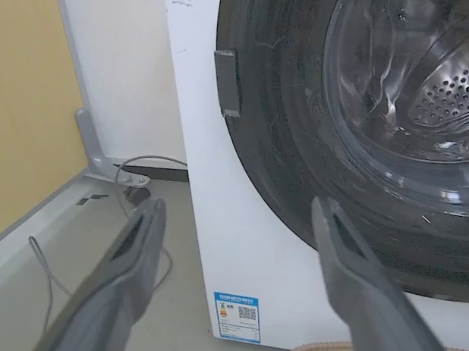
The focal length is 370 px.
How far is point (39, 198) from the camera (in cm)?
94.8
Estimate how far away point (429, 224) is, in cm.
39.6
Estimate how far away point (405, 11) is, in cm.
35.3
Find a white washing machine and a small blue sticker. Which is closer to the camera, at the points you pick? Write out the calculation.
White washing machine: pixel (464, 76), depth ≈ 37.8 cm
Small blue sticker: pixel (237, 308), depth ≈ 57.3 cm
Depths: 37.8 < 57.3
Closer to the camera: white washing machine
